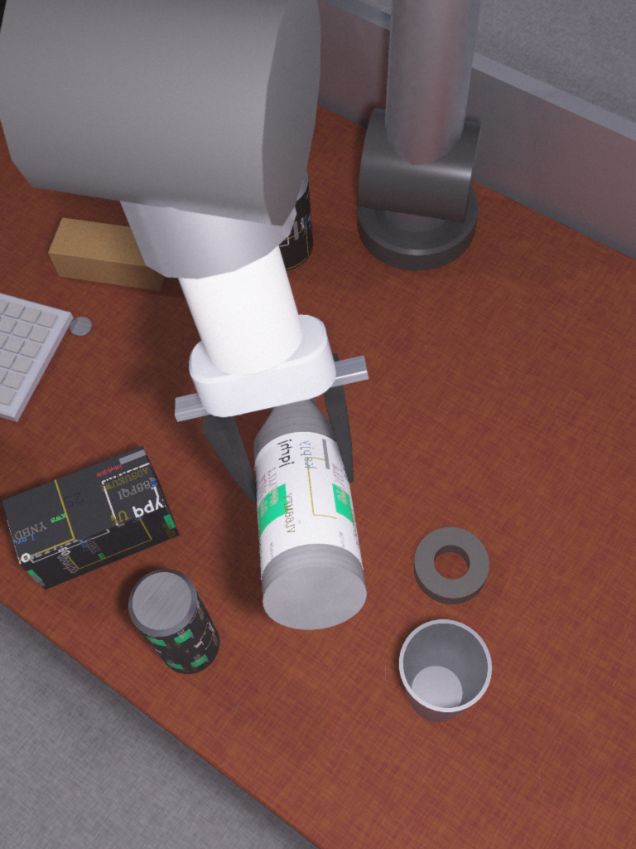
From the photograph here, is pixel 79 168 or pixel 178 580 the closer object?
pixel 79 168

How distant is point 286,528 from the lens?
51.6 cm

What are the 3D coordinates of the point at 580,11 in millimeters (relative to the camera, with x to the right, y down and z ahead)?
(677, -1063, 2460)

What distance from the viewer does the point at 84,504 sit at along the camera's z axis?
0.831 metres

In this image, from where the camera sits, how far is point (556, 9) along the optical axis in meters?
2.467

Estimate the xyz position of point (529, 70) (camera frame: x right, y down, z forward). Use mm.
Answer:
(525, -877, 2372)

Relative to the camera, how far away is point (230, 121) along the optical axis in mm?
356

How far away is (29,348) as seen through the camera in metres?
0.975

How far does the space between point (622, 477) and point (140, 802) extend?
1.112 m

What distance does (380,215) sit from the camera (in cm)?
101.0

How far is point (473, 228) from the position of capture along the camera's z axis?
1.005 meters

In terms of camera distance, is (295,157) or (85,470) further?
(85,470)

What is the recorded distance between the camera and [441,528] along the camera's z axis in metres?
0.864

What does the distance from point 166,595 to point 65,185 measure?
1.310 feet

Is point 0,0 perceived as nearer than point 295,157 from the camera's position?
No

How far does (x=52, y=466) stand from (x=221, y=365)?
19.73 inches

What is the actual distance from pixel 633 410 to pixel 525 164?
28.7 cm
